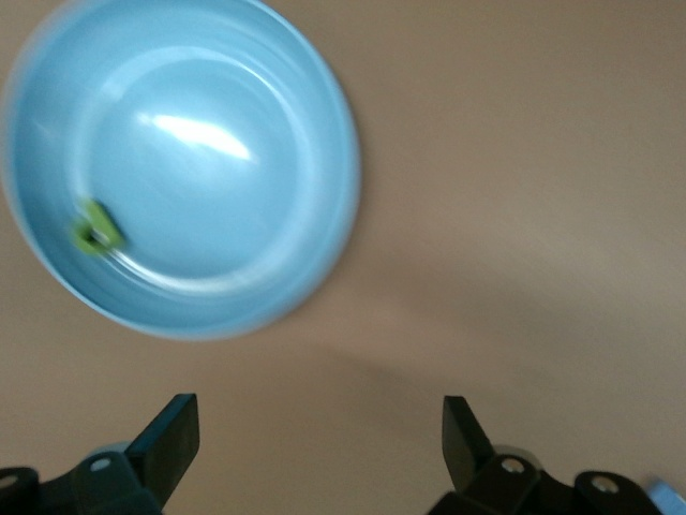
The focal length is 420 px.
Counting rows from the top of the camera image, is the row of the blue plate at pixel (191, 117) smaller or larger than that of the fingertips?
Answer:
Smaller
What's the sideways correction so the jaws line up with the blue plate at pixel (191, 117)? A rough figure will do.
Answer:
3 inches to the left
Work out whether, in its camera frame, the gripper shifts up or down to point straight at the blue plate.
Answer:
Up
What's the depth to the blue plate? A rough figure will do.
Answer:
10 inches
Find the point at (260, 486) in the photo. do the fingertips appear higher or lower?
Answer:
Higher
